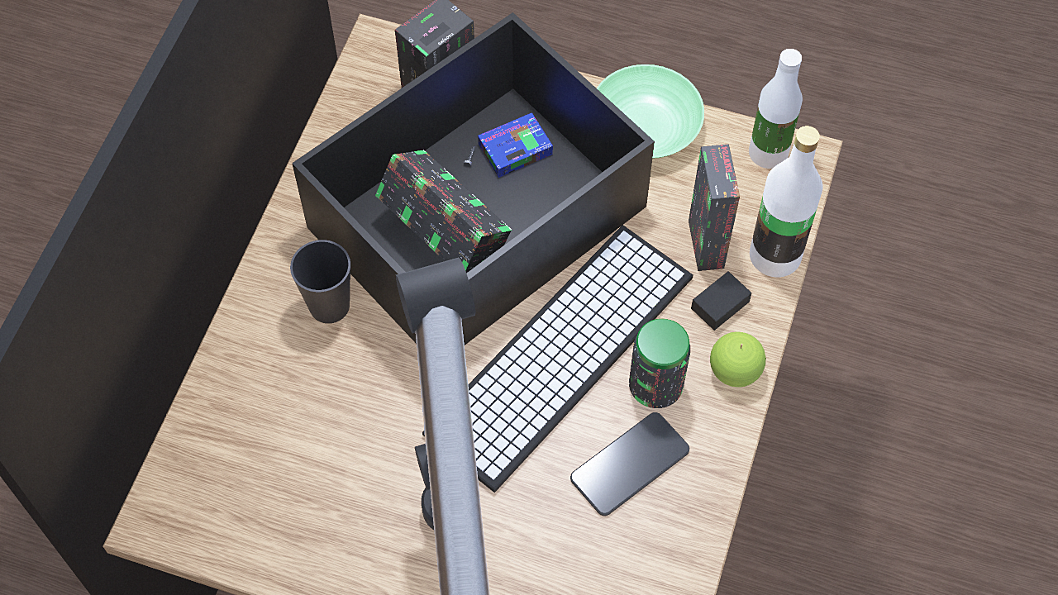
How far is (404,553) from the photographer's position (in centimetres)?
206.8

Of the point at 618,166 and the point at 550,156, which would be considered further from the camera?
the point at 550,156

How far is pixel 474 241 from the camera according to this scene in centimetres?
215.1

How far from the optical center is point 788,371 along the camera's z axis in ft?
10.005

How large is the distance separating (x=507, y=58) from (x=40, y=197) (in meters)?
1.326

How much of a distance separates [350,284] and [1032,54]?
74.44 inches

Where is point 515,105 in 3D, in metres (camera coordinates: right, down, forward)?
(-0.021, -0.294, 2.412)

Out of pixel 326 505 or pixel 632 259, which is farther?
pixel 632 259

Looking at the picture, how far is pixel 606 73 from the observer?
3394 mm

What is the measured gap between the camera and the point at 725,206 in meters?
2.124

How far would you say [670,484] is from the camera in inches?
83.26

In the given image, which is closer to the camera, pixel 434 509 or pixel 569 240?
pixel 434 509

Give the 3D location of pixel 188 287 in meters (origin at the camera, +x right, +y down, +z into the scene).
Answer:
(-0.493, -0.014, 2.277)

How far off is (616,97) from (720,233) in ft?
1.096

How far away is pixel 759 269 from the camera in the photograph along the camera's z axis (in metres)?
2.272

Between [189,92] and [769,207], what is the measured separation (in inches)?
31.16

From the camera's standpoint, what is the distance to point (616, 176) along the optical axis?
2.171 metres
